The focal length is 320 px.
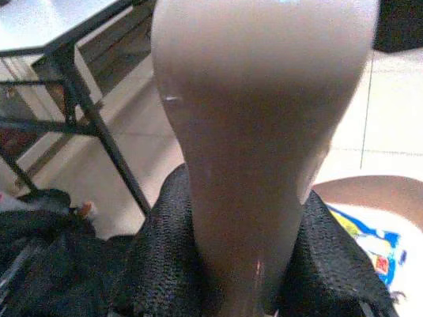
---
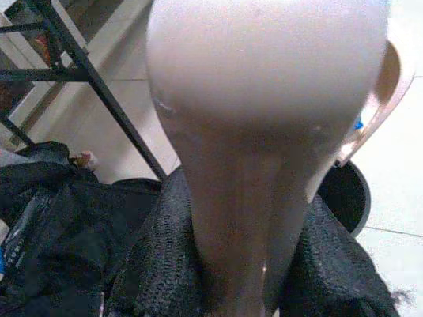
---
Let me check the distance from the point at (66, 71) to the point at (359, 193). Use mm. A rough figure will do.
Roughly 661 mm
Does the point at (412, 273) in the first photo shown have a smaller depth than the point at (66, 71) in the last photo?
Yep
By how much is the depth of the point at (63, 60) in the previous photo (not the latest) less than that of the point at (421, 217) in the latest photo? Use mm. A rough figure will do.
176 mm
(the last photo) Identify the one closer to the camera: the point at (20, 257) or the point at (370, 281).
The point at (370, 281)
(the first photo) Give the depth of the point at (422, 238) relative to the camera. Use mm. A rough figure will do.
Roughly 448 mm
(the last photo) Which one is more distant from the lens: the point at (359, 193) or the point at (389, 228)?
The point at (389, 228)
